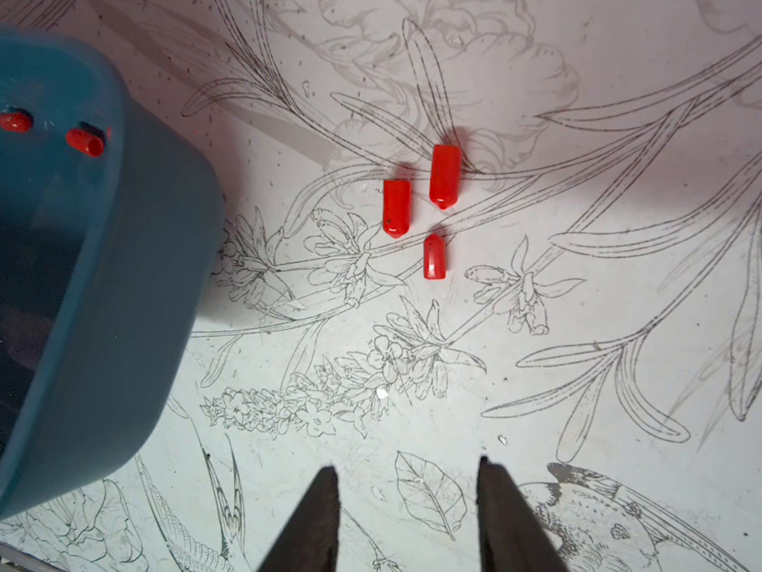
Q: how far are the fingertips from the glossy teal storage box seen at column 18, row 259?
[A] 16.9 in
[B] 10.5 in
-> [B]
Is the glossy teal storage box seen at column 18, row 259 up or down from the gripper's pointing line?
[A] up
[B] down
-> [B]
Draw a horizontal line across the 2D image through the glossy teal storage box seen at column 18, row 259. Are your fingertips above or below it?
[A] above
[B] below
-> [B]
